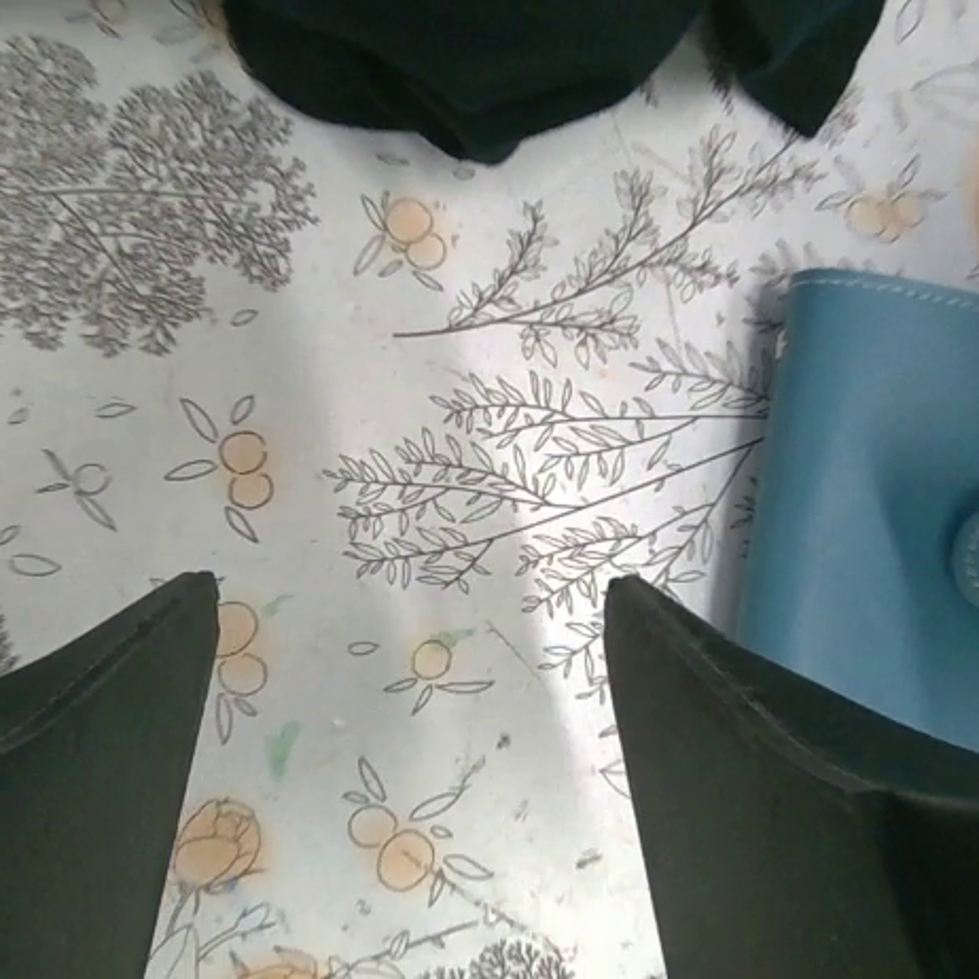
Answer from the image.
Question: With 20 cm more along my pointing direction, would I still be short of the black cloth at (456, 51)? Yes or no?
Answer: No.

